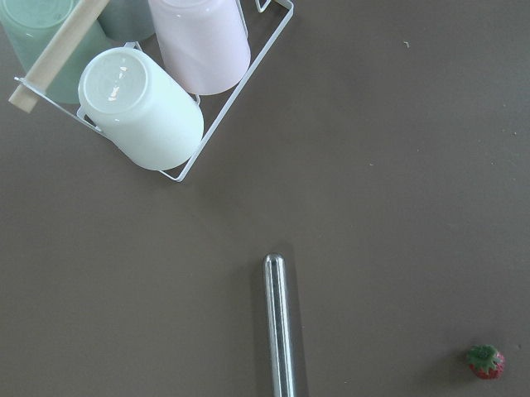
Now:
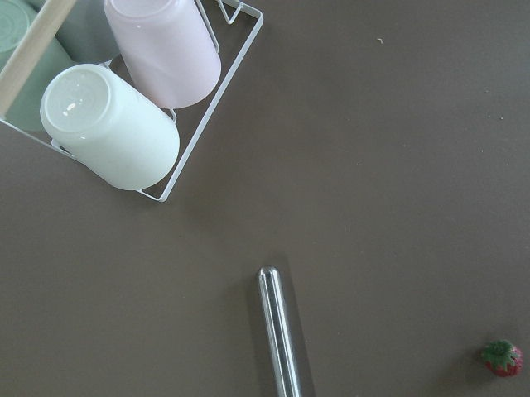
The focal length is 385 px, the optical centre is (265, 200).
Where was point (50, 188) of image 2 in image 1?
[72, 157]
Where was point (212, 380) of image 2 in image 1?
[211, 353]
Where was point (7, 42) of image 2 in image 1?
[51, 18]
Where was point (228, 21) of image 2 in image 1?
[260, 9]
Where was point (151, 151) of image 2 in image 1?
[177, 136]
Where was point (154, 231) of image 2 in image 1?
[168, 208]
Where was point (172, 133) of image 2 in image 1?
[198, 120]
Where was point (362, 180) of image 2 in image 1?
[373, 180]
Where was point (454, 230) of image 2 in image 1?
[455, 237]
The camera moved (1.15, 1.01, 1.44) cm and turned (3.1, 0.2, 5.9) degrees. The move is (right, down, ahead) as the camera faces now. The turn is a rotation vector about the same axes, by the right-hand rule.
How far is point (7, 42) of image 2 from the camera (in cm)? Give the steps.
Match in image 1: (51, 18)
Lens distortion: small
Corrected for the turn = (51, 18) rotated by (-3.1, -0.2, -5.9) degrees = (38, 65)
Disparity in x = 38 - 7 = 31 px
Pixels from centre = 38 - 265 = -227 px
Depth = (focal length × move right - pixels from centre × move ahead) / disparity = (385 × 1.15 - (-227) × 1.44) / 31 = (442.75 - (-326.88)) / 31 = 769.63 / 31 = 24.8 cm
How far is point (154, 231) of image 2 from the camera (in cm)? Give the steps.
Match in image 1: (168, 208)
Lens distortion: small
Corrected for the turn = (168, 208) rotated by (-3.1, -0.2, -5.9) degrees = (169, 239)
Disparity in x = 169 - 154 = 15 px
Pixels from centre = 169 - 265 = -96 px
Depth = (focal length × move right - pixels from centre × move ahead) / disparity = (385 × 1.15 - (-96) × 1.44) / 15 = (442.75 - (-138.24)) / 15 = 580.99 / 15 = 38.7 cm
